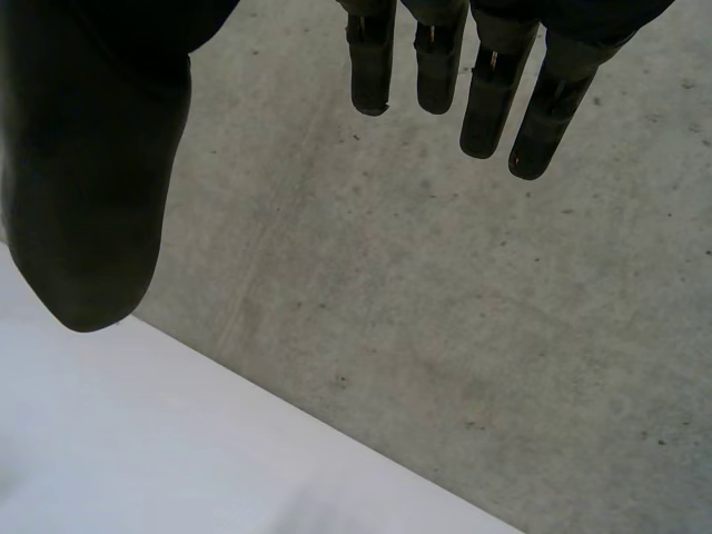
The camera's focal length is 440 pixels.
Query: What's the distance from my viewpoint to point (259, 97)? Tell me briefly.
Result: Maybe 0.697 meters.
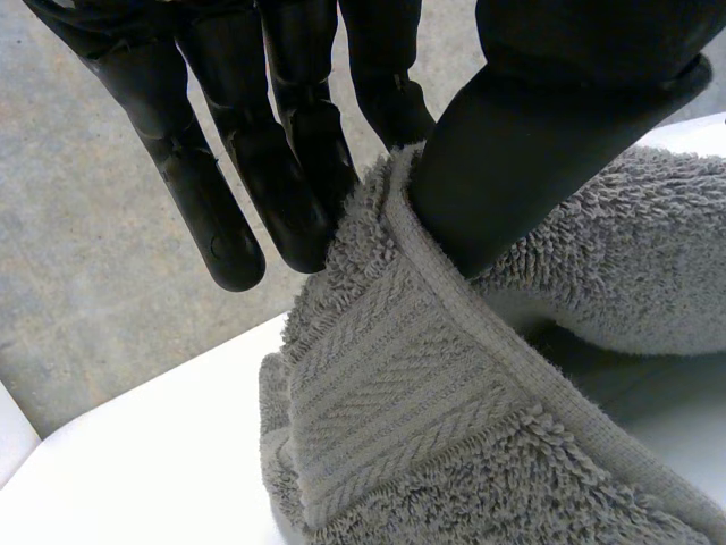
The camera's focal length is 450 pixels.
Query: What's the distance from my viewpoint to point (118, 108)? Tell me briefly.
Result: Maybe 0.618 meters.
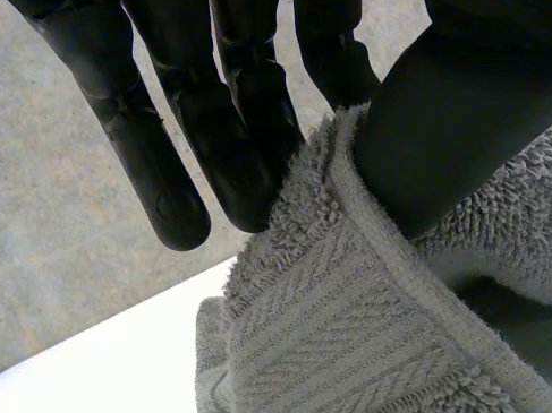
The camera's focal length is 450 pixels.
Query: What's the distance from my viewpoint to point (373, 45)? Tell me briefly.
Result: Maybe 0.763 meters.
